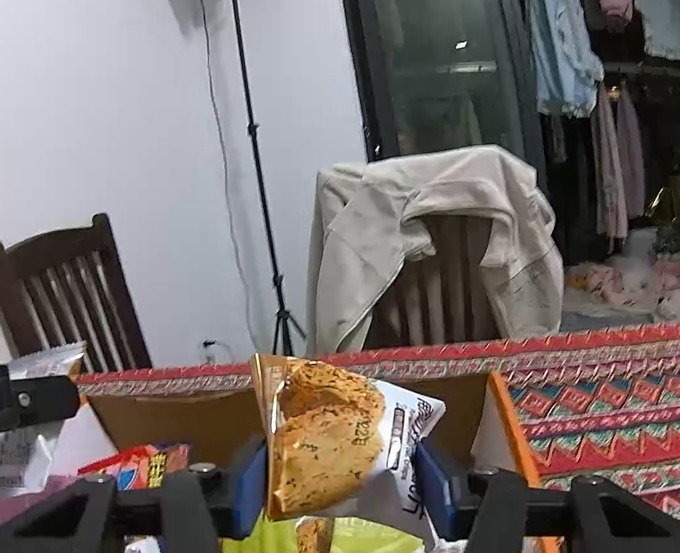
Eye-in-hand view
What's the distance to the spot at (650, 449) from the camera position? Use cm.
28

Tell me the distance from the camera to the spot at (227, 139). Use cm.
167

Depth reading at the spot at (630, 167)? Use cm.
260

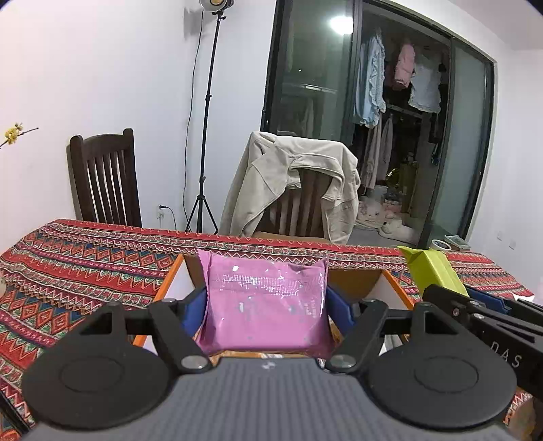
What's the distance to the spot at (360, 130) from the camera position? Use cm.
292

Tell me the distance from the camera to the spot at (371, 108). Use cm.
218

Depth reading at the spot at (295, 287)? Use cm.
13

